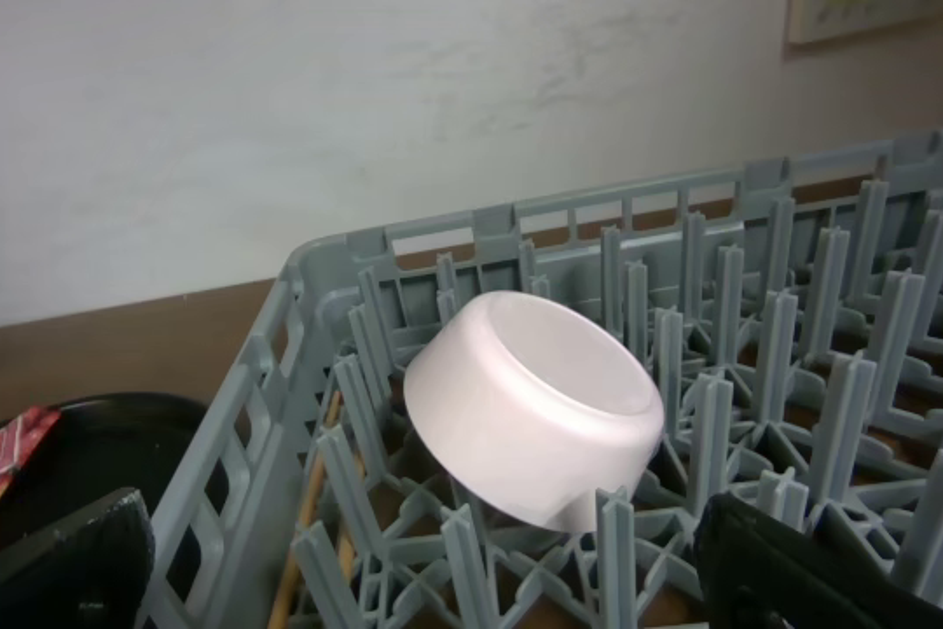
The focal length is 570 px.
Prompt: left or right for the small white bowl at (535, 406)
Response: right

Prompt: How far in the gripper's pointing direction does the small white bowl at (535, 406) lie beyond the fingertips in mm? No need to be exact. Number only.
Response: 108

